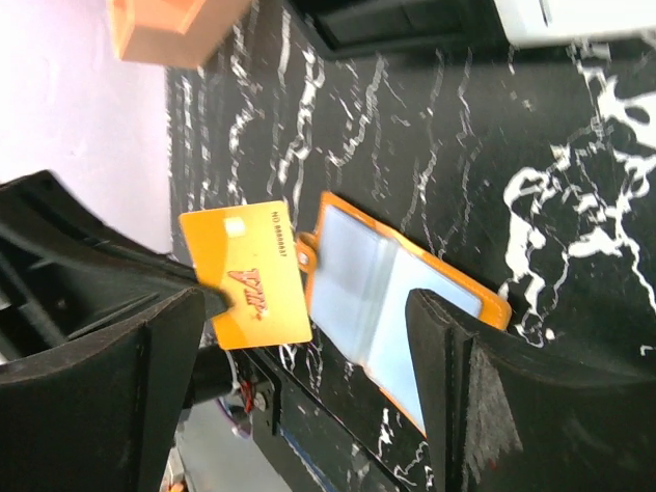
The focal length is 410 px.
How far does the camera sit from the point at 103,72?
1.871 ft

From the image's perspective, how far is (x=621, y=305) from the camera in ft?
0.51

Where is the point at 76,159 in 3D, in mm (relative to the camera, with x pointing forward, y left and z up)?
(584, 363, 125)

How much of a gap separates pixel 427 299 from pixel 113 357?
0.09 metres

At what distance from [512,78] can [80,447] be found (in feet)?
0.66

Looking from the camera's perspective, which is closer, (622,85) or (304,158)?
(622,85)

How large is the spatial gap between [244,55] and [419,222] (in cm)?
26.2

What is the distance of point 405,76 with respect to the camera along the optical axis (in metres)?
0.23

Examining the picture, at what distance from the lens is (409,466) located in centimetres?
26.3

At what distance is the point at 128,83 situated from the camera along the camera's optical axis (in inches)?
23.25

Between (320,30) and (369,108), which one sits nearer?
(320,30)

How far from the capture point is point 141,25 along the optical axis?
0.38m

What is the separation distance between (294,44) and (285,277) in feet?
0.67

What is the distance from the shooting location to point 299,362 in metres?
0.37

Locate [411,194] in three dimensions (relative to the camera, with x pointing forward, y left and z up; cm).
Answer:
(23.8, -4.9, 3.0)

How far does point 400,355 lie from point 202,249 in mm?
131

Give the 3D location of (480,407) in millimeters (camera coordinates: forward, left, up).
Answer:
(84, -32, -34)

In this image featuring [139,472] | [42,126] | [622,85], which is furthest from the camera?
[42,126]

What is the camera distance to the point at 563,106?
0.547ft

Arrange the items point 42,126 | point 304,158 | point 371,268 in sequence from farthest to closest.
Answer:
1. point 42,126
2. point 304,158
3. point 371,268

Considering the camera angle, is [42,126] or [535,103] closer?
[535,103]

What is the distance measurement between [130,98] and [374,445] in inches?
22.61

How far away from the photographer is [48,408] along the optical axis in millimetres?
62
